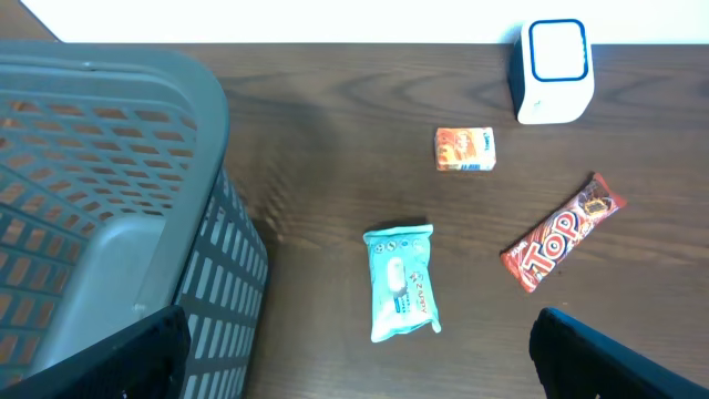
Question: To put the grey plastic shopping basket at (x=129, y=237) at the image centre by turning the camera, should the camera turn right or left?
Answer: Left.

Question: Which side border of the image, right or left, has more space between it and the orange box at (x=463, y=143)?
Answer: Left.

